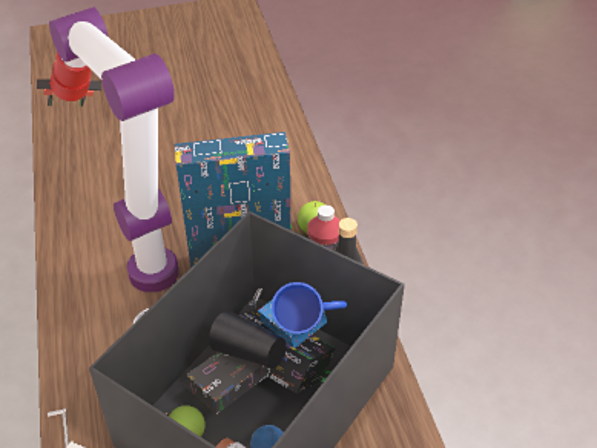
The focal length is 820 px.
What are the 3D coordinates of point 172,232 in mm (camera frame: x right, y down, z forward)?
(-262, 17, 1683)

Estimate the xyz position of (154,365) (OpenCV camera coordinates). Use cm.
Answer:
(-23.8, 23.4, 132.6)

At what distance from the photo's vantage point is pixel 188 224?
4.894 feet

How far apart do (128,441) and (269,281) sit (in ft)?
1.30

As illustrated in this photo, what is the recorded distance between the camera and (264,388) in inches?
55.24

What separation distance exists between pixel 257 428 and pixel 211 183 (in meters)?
0.43

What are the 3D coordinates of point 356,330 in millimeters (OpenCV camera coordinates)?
(100, 186, 1431)

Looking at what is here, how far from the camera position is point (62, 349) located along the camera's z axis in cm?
146.6

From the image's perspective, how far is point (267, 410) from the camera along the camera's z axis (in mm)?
1372

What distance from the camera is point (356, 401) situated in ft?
4.36

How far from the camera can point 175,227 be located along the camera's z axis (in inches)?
66.63

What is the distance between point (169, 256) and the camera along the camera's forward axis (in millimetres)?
1584

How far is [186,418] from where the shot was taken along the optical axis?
1.29m

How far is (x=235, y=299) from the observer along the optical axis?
1.49m
